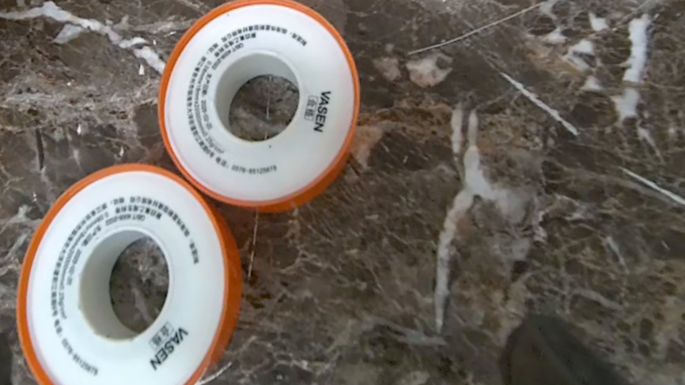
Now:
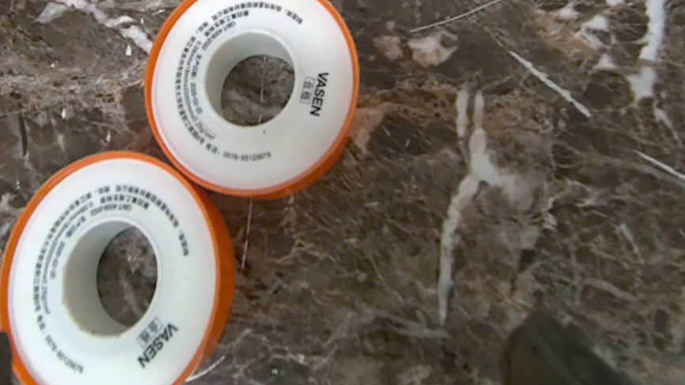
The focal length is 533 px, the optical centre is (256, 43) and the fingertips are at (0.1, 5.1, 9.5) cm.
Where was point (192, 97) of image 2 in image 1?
[203, 114]
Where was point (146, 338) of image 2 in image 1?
[158, 342]
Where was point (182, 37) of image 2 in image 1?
[193, 57]
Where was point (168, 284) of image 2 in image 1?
[179, 291]
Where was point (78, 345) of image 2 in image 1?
[93, 348]
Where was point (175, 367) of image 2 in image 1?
[185, 369]
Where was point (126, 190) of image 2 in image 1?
[139, 201]
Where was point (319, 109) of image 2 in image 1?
[322, 126]
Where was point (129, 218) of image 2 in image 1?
[142, 228]
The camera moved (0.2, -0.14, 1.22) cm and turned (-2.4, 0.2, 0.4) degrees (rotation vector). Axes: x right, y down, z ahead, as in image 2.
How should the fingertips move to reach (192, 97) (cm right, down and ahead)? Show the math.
Match in image 1: (203, 114)
Lens distortion: small
Corrected for the turn = (203, 114) rotated by (2.4, -0.2, -0.4) degrees = (202, 92)
Disparity in x = 202 - 192 = 10 px
Pixels from centre = 202 - 256 = -54 px
Depth = (focal length × move right - pixels from centre × move ahead) / disparity = (533 × 0.2 - (-54) × 1.22) / 10 = (106.6 - (-65.88)) / 10 = 172.48 / 10 = 17.2 cm
Right of the camera ≈ -2.1 cm
Down from the camera ≈ 1.6 cm
Offset = (right, down, depth) - fingertips = (-2.1, 1.6, 17.2) - (0.1, 5.1, 9.5) = (-2.2, -3.5, 7.7) cm
Between the fingers? no
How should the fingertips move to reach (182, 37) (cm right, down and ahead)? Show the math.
Match in image 1: (193, 57)
Lens distortion: small
Corrected for the turn = (193, 57) rotated by (2.4, -0.2, -0.4) degrees = (191, 35)
Disparity in x = 191 - 182 = 9 px, too small to triangulate
Depth by eye ≈ 18.7 cm
Right of the camera = (x - centre x) × depth / focal length = (182 - 256) × 18.7 / 533 = -2.6 cm
Down from the camera = (y - centre y) × depth / focal length = (37 - 43) × 18.7 / 533 = -0.2 cm
Offset = (right, down, depth) - fingertips = (-2.6, -0.2, 18.7) - (0.1, 5.1, 9.5) = (-2.7, -5.3, 9.2) cm
Between the fingers? no
